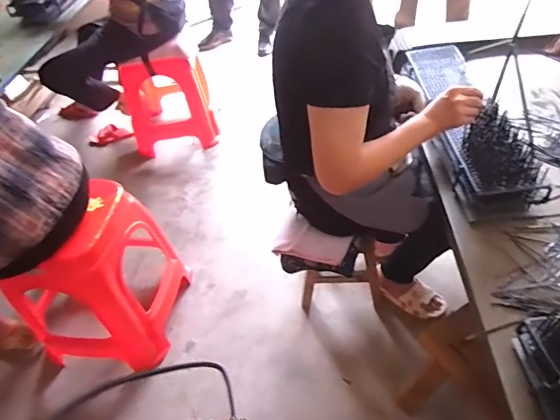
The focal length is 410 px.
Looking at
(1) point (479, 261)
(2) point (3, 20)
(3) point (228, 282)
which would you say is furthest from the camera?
(2) point (3, 20)

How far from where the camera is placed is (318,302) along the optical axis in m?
1.39

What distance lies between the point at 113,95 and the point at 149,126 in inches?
10.43

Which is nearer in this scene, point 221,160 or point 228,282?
point 228,282

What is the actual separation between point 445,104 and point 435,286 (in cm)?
74.5

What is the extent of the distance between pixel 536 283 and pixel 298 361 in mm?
752

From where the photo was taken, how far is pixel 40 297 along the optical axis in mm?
1392

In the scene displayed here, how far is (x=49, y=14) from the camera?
1.85 m

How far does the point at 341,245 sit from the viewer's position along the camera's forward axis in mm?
1077

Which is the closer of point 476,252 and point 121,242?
point 476,252

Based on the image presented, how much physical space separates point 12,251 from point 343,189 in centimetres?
72.5

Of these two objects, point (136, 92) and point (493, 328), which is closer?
point (493, 328)

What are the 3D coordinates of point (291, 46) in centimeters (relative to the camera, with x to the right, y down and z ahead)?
(2.4, -31.8, 80.7)

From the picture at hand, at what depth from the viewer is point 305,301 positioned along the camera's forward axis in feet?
4.51

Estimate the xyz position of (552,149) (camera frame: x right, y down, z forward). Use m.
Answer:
(0.662, -0.146, 0.977)

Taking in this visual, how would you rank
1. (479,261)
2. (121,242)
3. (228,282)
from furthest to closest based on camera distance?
(228,282)
(121,242)
(479,261)

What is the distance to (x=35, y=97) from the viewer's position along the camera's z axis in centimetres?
254.0

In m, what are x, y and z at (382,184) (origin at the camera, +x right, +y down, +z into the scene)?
(0.247, -0.061, 0.983)

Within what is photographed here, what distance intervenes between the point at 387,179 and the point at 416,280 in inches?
18.61

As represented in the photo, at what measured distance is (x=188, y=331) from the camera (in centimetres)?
138.7

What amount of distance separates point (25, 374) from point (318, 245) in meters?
1.10

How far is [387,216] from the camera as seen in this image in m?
0.98

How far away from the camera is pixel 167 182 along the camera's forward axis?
6.754 feet
